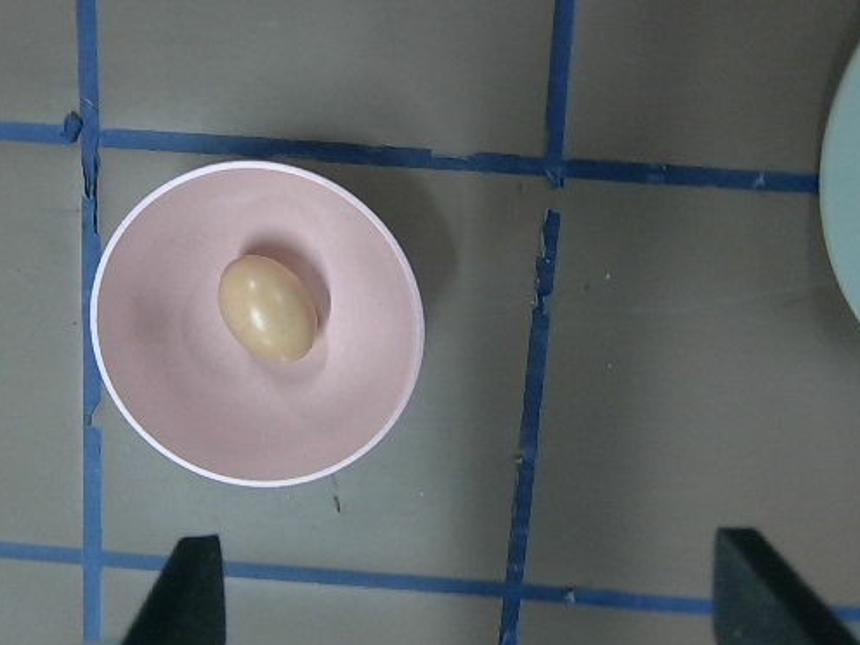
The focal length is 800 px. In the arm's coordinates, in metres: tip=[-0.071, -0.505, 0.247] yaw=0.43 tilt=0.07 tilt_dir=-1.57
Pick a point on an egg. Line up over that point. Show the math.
Egg: pixel (266, 306)
Spot straight below the gripper: (438, 294)
Error right in the picture ≈ -0.083 m
Error up in the picture ≈ 0.002 m
Picture right, in the arm's axes = (cos(yaw), sin(yaw)) = (cos(0.43), sin(0.43)) = (0.909, 0.417)
Picture up, in the arm's axes = (-sin(yaw), cos(yaw)) = (-0.417, 0.909)
Move = error right × picture right + error up × picture up = -0.083 × (0.909, 0.417) + 0.002 × (-0.417, 0.909) = (-0.076, -0.033) m
New position = tip + move = (-0.071, -0.505) + (-0.076, -0.033) = (-0.147, -0.538) m
Distance to move = √((-0.076)² + (-0.033)²) = 0.083 m
Lined up to begin with (within 0.02 m)? 0.083 ≥ 0.02, so no
